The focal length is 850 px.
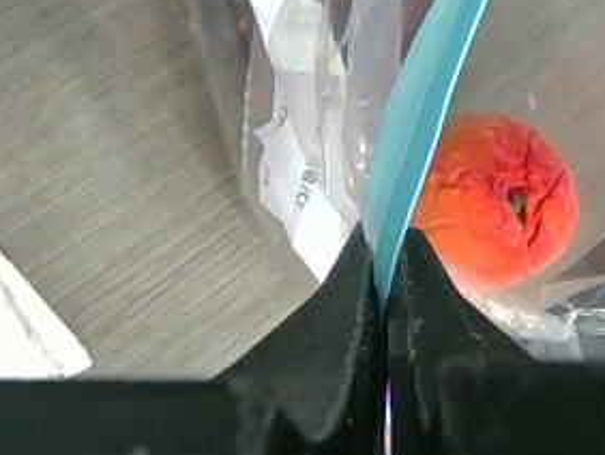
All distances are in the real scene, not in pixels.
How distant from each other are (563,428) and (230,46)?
0.30m

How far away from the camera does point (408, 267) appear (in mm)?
119

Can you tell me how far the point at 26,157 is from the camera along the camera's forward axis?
30.2cm

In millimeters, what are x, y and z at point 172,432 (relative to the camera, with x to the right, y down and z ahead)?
(-5, 8, 34)

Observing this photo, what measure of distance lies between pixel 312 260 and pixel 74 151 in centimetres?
10.0

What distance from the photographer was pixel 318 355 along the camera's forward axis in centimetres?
8.9

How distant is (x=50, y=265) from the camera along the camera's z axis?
12.52 inches

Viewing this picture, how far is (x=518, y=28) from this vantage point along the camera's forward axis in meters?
0.37

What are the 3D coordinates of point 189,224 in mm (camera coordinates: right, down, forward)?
(-43, -2, 335)

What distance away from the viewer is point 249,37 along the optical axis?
315 millimetres

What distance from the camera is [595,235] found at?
1.398ft

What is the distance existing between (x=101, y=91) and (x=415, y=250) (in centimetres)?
20.4

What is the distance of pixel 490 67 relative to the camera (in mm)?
372

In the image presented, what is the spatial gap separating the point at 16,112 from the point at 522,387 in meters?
0.28

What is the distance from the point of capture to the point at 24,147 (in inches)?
11.83

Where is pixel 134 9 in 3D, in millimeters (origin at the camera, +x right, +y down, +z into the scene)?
(-59, -77, 299)

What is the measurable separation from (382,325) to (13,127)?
8.92 inches
